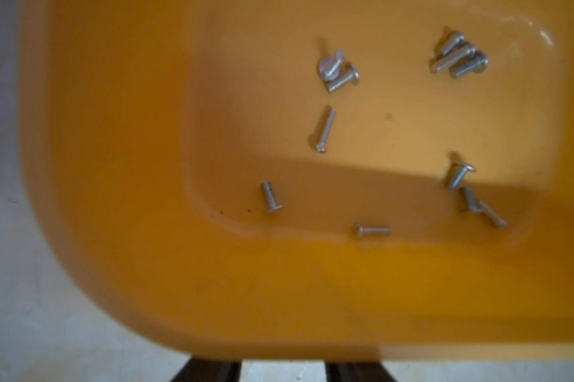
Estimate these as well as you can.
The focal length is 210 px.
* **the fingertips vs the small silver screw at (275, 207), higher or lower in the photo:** lower
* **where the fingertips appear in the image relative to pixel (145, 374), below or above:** above
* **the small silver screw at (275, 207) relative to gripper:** left by 0.003 m, up by 0.029 m and forward by 0.034 m
